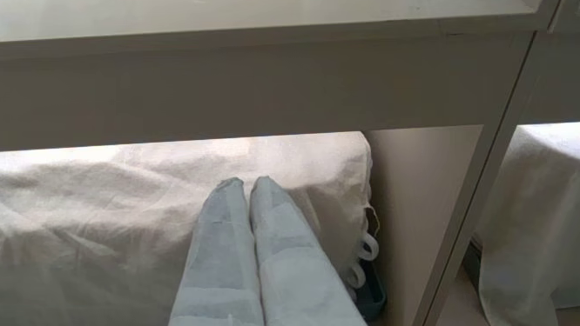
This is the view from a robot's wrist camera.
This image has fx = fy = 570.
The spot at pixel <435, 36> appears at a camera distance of 474 mm.
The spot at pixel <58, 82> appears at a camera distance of 437 mm.
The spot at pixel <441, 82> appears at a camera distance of 509 mm.
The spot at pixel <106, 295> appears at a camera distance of 720 mm.
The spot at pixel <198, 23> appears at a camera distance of 441 mm.
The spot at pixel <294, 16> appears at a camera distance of 458 mm.
